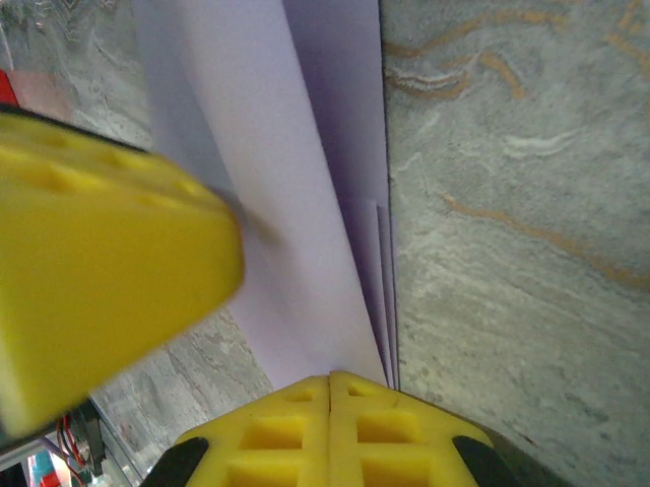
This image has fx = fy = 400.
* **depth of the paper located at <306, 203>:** 8.8 cm
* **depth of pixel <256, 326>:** 11.5 cm
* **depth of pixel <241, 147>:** 10.2 cm
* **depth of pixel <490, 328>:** 6.5 cm
